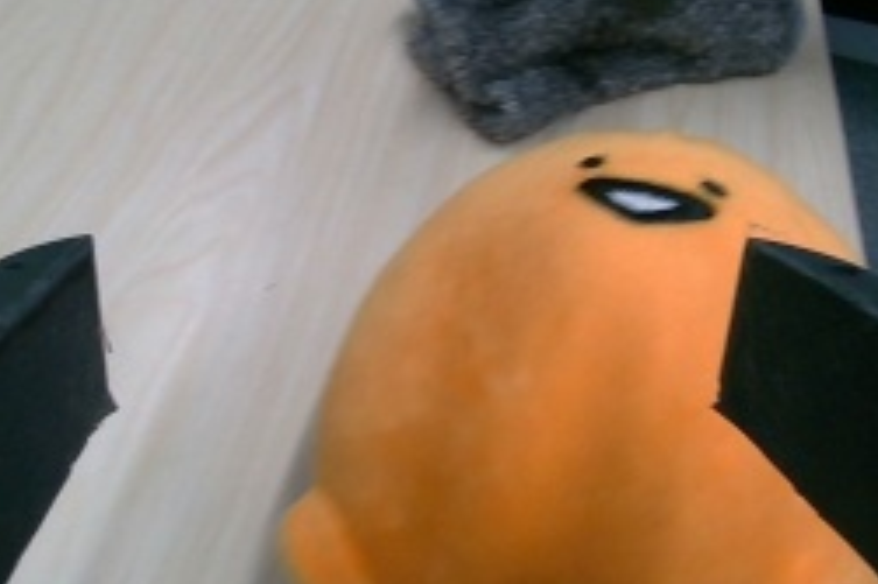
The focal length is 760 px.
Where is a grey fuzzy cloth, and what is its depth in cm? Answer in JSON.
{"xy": [543, 54], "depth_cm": 32.6}
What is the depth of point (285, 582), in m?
0.210
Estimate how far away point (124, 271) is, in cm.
28.7
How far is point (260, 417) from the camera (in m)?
0.244
